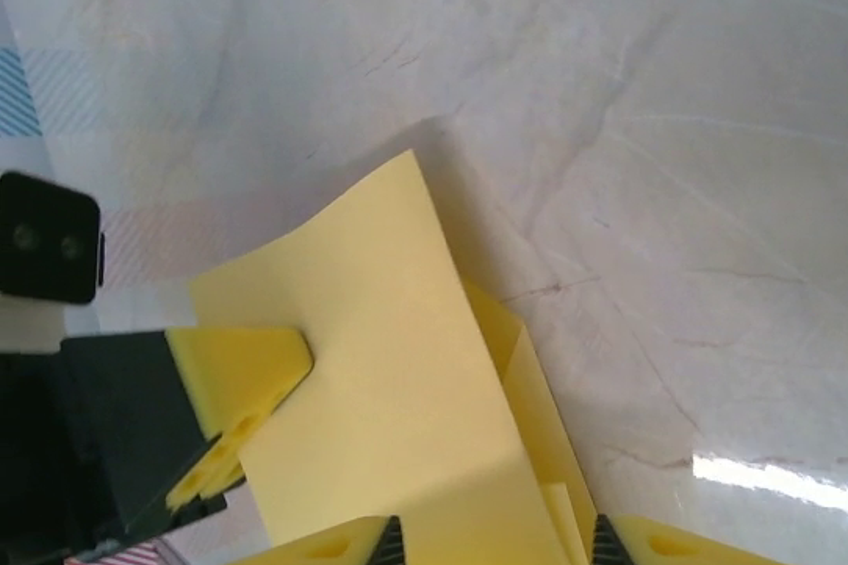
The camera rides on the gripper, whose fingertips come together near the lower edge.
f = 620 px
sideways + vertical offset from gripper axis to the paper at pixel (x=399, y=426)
2.8 centimeters left, 3.8 centimeters down.

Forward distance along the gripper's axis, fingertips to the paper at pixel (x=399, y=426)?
8.2 centimeters.

